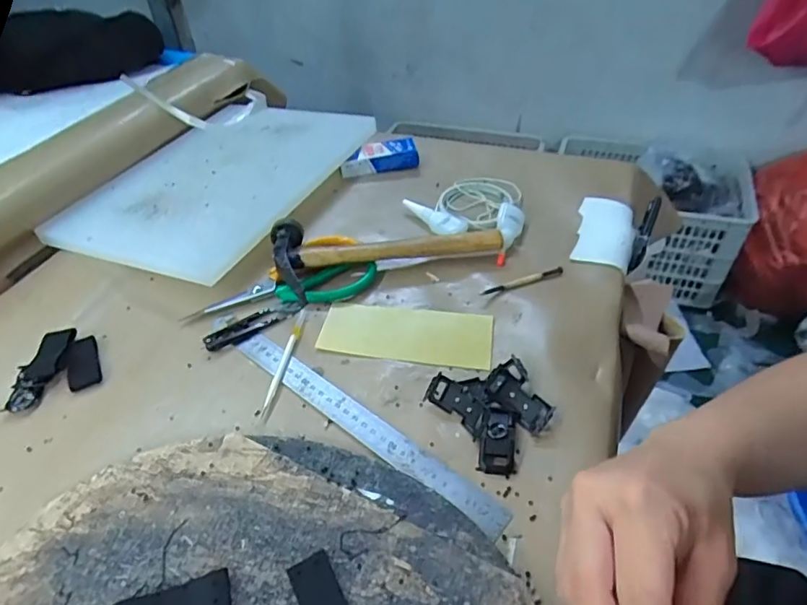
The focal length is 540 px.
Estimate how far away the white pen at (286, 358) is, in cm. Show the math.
Opposite edges: (305, 309), (261, 420)
True size across the line of sight ≈ 10.5 cm
Size in pixels = √((305 - 261)² + (420 - 309)²) = 119 px
Depth = focal length · true size / size in pixels = 540 · 10.5 / 119 = 47.6 cm
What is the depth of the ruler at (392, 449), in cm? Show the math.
Opposite edges: (248, 341), (505, 527)
True size across the line of sight ≈ 25.0 cm
Size in pixels = √((505 - 248)² + (527 - 341)²) = 317 px
Depth = focal length · true size / size in pixels = 540 · 25.0 / 317 = 42.6 cm
